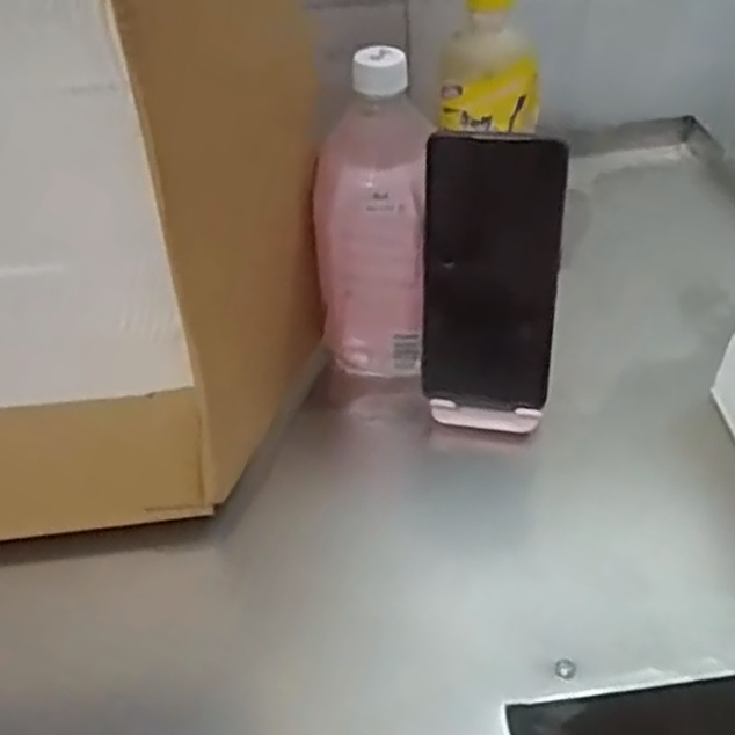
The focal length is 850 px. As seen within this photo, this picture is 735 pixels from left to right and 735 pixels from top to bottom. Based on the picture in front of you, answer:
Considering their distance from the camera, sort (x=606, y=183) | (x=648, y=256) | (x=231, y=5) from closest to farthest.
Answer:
(x=231, y=5), (x=648, y=256), (x=606, y=183)

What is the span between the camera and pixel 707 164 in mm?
752

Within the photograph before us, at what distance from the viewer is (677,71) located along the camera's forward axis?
74.9cm

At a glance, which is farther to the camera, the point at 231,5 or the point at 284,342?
the point at 284,342

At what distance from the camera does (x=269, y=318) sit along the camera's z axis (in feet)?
1.541

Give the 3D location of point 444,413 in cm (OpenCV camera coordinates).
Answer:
(4.8, 2.9, 53.0)

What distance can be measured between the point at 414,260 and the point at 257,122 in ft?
0.445

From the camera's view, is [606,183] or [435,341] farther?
[606,183]

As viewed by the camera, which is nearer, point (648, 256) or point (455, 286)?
point (455, 286)

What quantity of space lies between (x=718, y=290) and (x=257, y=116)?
0.379 m

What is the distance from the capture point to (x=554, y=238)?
0.467 meters

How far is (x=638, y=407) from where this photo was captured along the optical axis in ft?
1.732

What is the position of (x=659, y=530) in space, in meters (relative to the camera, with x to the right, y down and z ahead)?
(0.165, 0.092, 0.482)

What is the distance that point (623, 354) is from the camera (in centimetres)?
55.9

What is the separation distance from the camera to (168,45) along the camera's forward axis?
0.329 meters

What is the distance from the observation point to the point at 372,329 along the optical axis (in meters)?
0.534

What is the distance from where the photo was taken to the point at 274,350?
1.601 ft

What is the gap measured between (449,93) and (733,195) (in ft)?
1.024

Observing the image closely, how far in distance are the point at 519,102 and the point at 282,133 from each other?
18.4cm

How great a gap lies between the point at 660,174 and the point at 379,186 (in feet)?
1.218

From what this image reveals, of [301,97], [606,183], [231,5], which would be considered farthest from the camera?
[606,183]

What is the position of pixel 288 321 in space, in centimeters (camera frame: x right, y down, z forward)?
(-4.7, -2.7, 49.8)
